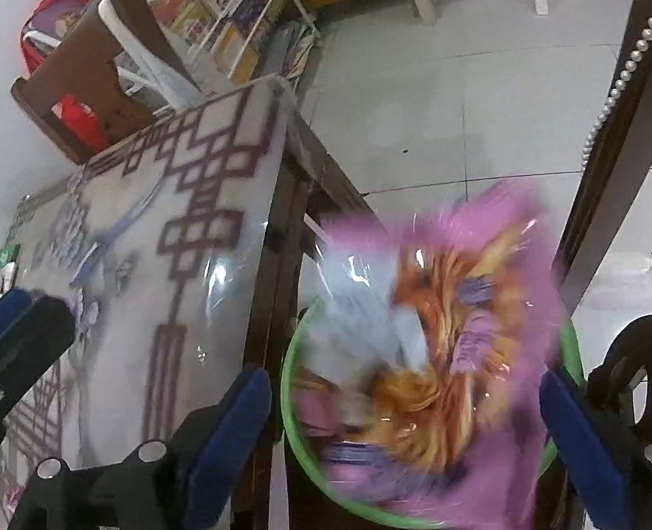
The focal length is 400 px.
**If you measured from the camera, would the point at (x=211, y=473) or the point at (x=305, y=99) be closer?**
the point at (x=211, y=473)

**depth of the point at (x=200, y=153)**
41.5 centimeters

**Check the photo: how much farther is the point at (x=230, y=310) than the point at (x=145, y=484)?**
26.5 centimeters

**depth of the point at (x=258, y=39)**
132.3 centimeters

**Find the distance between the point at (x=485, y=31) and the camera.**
131.6 centimeters

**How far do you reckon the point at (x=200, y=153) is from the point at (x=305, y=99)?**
129.0 centimeters

